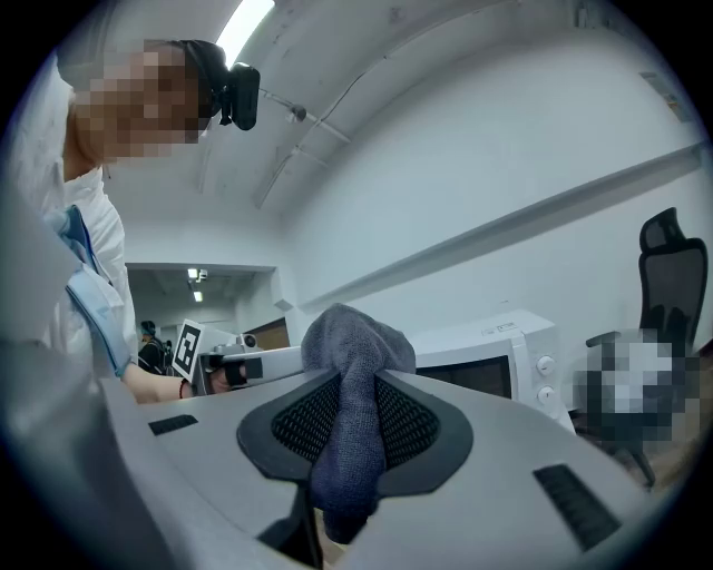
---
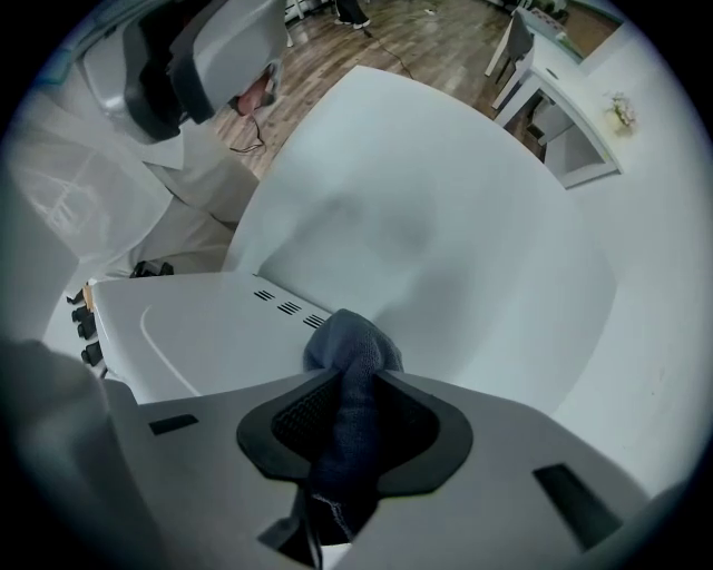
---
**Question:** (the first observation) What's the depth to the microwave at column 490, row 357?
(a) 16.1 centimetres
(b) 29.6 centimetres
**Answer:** b

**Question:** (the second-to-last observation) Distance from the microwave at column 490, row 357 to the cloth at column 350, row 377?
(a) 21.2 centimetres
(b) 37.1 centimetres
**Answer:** b

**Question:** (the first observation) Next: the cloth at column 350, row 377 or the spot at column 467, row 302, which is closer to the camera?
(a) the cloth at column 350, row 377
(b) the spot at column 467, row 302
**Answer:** a

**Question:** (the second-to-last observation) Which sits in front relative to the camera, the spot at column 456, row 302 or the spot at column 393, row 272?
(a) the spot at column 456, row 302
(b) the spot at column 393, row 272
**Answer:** a

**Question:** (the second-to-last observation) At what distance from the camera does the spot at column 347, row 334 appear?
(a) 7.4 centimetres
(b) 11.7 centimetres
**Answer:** b

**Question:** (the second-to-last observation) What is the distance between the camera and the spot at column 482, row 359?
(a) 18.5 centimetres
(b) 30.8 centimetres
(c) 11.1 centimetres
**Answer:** b

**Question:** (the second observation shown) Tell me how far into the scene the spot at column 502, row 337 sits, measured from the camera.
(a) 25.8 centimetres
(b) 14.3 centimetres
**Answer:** a

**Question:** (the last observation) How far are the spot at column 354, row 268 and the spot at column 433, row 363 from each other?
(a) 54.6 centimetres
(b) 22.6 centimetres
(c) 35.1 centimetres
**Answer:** b

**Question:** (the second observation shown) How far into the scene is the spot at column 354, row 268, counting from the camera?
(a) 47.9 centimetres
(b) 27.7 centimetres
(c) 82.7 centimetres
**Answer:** b

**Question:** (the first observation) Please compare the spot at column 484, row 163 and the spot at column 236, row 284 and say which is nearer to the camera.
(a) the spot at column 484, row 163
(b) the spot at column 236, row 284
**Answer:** a

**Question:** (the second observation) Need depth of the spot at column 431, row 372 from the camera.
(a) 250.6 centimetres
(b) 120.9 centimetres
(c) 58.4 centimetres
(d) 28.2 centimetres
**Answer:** d

